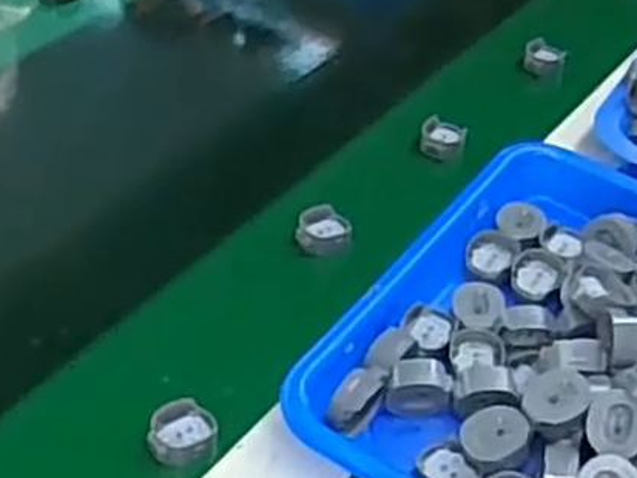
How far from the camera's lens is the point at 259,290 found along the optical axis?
0.56m

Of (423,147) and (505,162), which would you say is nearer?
(505,162)

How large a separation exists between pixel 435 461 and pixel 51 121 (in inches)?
23.88

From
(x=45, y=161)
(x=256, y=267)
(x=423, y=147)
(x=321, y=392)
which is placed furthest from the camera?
(x=45, y=161)

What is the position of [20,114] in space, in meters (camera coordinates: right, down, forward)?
(-0.249, -0.104, 0.923)

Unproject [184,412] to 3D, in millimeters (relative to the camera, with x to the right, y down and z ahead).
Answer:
(-59, 77, 483)

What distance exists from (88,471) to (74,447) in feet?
0.04

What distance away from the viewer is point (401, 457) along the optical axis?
45.5cm

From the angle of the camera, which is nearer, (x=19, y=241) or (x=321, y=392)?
(x=321, y=392)

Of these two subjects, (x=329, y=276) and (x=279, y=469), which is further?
(x=329, y=276)

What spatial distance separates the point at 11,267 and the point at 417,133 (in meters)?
0.46

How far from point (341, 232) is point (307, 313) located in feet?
0.17

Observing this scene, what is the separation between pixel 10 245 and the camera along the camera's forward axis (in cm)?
95.8

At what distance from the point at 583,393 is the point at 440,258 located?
119 mm

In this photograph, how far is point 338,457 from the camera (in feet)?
1.46

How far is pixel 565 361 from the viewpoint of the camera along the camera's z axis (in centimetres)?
46.5

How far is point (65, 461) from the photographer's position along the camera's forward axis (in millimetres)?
472

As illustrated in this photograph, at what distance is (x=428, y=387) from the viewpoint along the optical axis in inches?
18.38

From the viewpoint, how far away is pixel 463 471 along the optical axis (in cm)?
44.8

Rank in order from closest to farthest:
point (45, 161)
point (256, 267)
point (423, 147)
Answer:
point (256, 267), point (423, 147), point (45, 161)

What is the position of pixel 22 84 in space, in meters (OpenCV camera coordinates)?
(-0.245, -0.129, 0.915)

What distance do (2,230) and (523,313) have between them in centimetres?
58.3

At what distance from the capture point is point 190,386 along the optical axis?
51.4 cm
